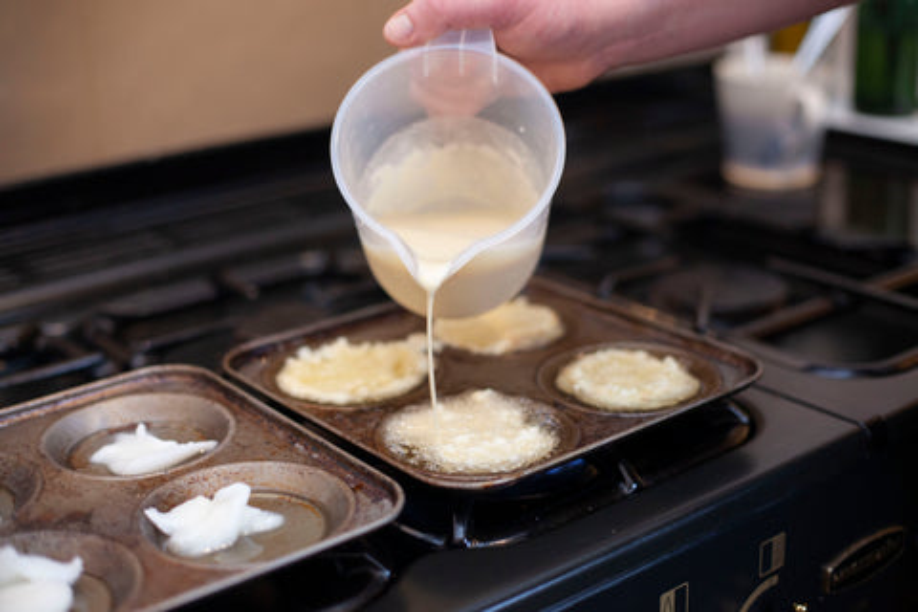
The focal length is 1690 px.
1. Any idea how wide the plastic measuring jug at <450, 173> is?
a. 0.080 m b. 0.128 m
b
2. Please, the length of the white fat piece at <213, 521>?
a. 0.031 m b. 0.016 m c. 0.009 m d. 0.058 m
d
3. What's the as-the-crow-flies distance from the plastic measuring jug at <450, 173> to the muffin tin at <503, 377>?
a. 0.429 m b. 0.123 m c. 0.187 m d. 0.283 m
b
